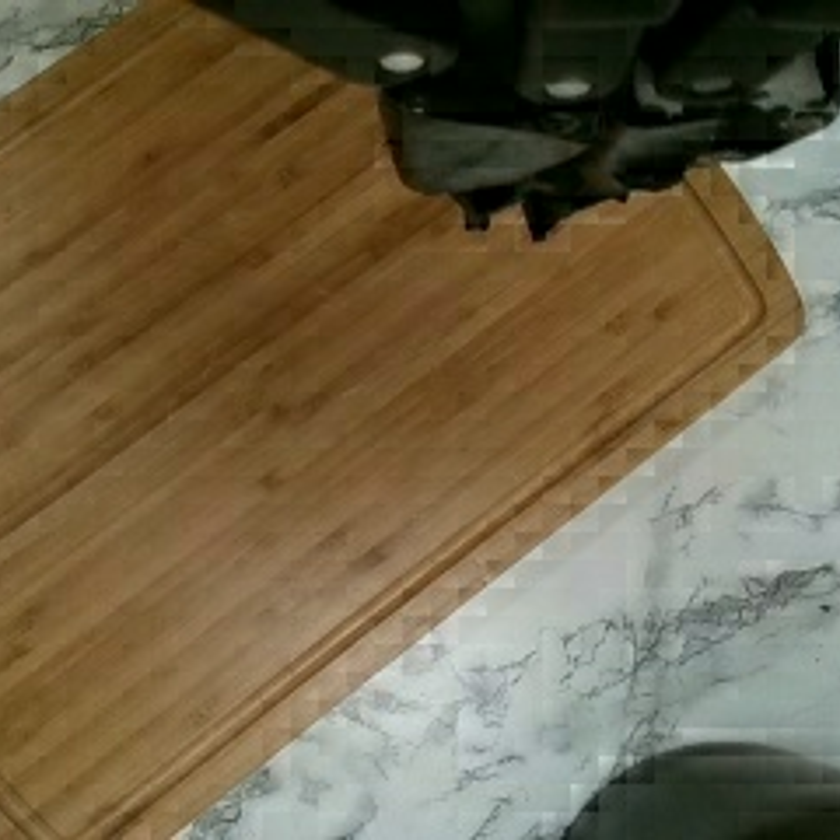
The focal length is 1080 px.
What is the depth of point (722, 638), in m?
0.46
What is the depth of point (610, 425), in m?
0.45
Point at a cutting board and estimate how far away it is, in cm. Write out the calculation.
Position in the image: (229, 435)
Endpoints: (27, 86), (430, 624)
Apparent span = √((430 - 27)² + (624 - 86)²) = 672 px
Physical span ≈ 29.2 cm
Distance = focal length · physical span / apparent span = 1080 · 29.2 / 672 = 46.9 cm
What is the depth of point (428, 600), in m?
0.44
